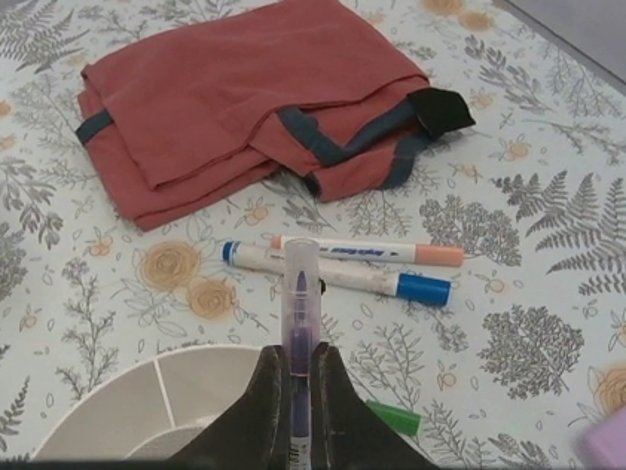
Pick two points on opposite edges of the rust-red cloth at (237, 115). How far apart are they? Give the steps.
Physical size ≈ 24.8 cm
Endpoints: (89, 153), (418, 69)
Apparent size = √((418 − 89)² + (153 − 69)²) = 340 px
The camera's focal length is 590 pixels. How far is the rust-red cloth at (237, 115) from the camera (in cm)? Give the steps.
Distance from the camera = focal length × physical size / apparent size = 590 × 24.8 / 340 = 43.0 cm
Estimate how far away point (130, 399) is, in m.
0.244
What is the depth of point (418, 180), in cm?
41.3
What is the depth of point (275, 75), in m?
0.434
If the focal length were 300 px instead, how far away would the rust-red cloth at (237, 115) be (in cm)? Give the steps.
Distance from the camera = focal length × physical size / apparent size = 300 × 24.8 / 340 = 21.9 cm
